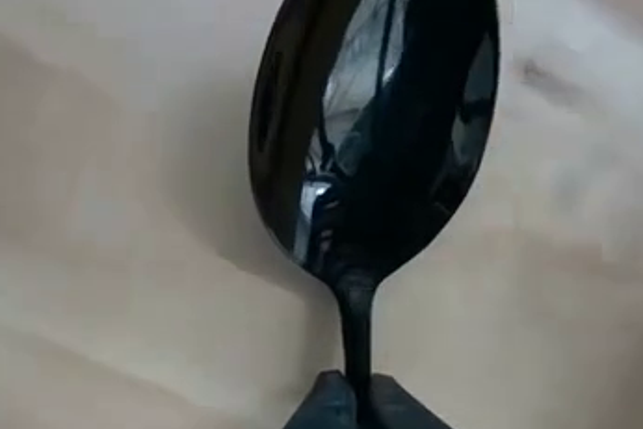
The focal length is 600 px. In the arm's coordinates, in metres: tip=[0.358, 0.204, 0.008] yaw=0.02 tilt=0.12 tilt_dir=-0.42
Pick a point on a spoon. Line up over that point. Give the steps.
Spoon: pixel (372, 101)
Going straight down, the gripper lands at: (360, 395)
Offset right in the image ~ -0.001 m
Offset up in the image ~ 0.054 m
Image right, in the arm's axes = (cos(yaw), sin(yaw)) = (cos(0.02), sin(0.02)) = (1.000, 0.020)
Image up, in the arm's axes = (-sin(yaw), cos(yaw)) = (-0.020, 1.000)
Move = offset right * image right + offset up * image up = -0.001 * (1.000, 0.020) + 0.054 * (-0.020, 1.000) = (-0.002, 0.054) m
Target = tip + move = (0.358, 0.204) + (-0.002, 0.054) = (0.356, 0.258) m
Distance to move = sqrt((-0.002)**2 + 0.054**2) = 0.054 m
Lined up already (within 0.02 m)? 0.054 >= 0.02, so no
